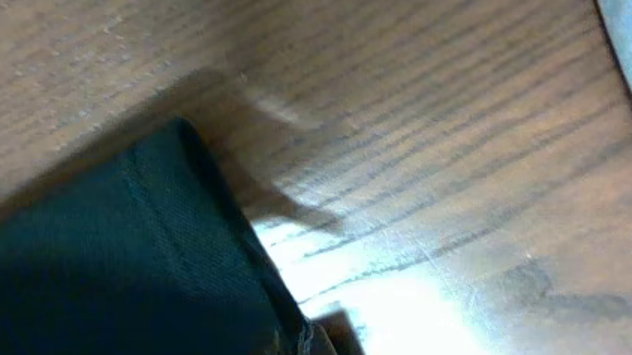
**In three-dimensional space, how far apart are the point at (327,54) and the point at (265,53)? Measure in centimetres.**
1.8

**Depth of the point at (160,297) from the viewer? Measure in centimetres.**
15.9

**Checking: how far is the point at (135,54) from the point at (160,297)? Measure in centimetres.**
7.8

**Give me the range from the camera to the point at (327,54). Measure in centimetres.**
14.4

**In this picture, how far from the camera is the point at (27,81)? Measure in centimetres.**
14.4

